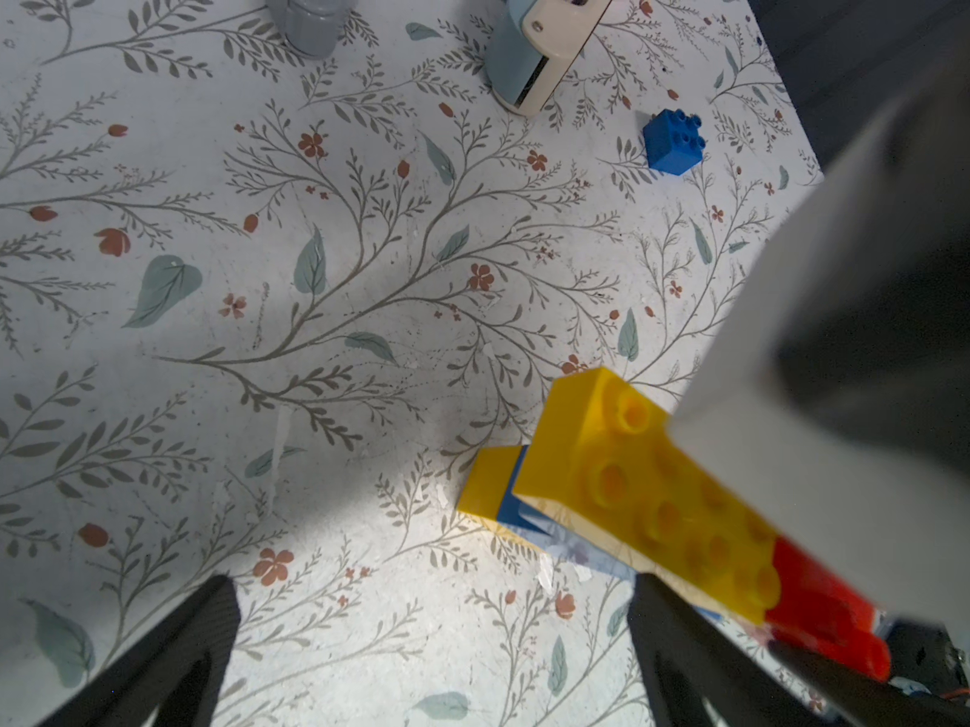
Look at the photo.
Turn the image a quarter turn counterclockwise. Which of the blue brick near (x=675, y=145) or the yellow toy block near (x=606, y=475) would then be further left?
the blue brick
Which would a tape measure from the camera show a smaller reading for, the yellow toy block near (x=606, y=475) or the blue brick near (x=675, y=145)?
the yellow toy block
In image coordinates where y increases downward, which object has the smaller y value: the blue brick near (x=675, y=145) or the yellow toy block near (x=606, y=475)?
the blue brick
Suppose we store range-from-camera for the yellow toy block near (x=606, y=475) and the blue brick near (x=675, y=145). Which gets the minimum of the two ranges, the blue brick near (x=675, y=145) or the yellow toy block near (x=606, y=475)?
the yellow toy block
